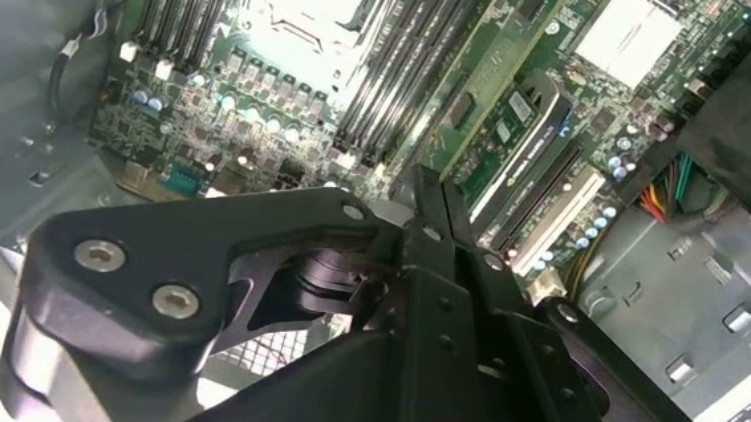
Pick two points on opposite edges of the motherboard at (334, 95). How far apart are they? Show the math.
True span: about 35.1 cm
Opposite edges: (101, 95), (699, 95)
Span in pixels = 699 - 101 = 598 px
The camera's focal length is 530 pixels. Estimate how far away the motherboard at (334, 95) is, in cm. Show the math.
Depth = focal length * true span / span in pixels = 530 * 35.1 / 598 = 31.1 cm
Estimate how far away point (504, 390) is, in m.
0.09
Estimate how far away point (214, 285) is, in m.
0.08
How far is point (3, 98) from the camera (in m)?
0.22
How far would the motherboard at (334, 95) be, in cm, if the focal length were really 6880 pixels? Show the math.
Depth = focal length * true span / span in pixels = 6880 * 35.1 / 598 = 403.8 cm
